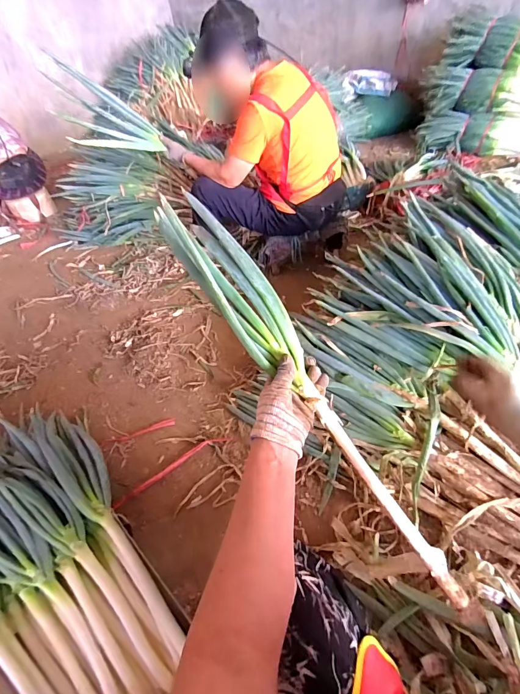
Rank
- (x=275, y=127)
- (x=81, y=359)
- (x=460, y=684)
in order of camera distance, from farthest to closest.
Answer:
(x=81, y=359), (x=275, y=127), (x=460, y=684)

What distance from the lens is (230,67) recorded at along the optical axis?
123.2 cm

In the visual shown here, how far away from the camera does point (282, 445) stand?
44.8cm

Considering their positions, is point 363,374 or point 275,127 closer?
point 363,374

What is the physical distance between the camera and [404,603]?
0.695 metres

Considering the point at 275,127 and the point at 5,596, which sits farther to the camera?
the point at 275,127

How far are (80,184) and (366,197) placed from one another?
1.671 m

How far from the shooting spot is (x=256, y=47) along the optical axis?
1.210 m

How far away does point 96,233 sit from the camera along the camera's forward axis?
2.117 metres

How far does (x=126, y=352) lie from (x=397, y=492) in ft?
3.431

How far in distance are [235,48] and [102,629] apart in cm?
166.5

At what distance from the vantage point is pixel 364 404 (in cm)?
93.9

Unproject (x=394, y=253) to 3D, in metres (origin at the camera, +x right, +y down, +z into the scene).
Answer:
(0.388, -0.270, 1.022)

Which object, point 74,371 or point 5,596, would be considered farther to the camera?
point 74,371

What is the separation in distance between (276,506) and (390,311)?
2.453ft

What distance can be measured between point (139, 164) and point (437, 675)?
235.7cm

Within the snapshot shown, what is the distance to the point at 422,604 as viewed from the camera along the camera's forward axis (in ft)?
2.277

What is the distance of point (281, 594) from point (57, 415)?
1.049 meters

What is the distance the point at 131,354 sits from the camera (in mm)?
1354

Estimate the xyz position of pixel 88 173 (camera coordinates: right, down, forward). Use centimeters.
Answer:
(-102.6, -104.0, 212.4)

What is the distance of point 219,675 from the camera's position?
0.969 feet

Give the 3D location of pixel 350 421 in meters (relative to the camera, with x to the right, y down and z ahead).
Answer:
(0.243, 0.199, 0.951)

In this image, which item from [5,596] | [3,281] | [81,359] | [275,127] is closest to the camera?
[5,596]
